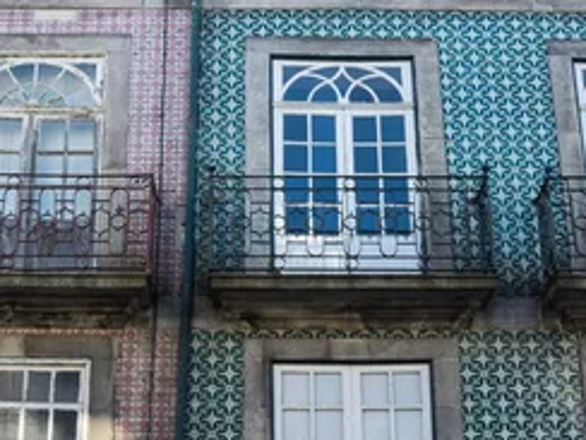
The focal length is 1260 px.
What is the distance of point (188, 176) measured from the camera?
10479 millimetres

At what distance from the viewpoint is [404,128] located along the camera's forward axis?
427 inches

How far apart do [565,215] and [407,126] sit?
1.53 m

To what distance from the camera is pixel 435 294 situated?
9764 millimetres

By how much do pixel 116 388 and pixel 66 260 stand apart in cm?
109

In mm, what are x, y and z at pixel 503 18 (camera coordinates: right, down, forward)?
(1871, -1799, 11210)

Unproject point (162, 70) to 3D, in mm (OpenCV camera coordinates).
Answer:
(-1140, -1296, 10867)

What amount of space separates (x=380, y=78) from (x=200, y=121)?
1633 millimetres

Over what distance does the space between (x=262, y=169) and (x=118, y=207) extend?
126cm

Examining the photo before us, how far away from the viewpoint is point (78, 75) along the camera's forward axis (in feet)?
35.8

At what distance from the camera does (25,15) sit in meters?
11.0

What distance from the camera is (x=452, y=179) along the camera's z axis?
10.4 m

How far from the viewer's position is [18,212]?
10164mm

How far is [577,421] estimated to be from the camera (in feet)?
32.8

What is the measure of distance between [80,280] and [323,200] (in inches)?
84.4

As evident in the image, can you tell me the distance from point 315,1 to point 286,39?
47cm

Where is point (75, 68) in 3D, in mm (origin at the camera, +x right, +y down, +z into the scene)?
(-1910, -1328, 10933)

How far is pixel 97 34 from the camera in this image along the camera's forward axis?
10984 millimetres
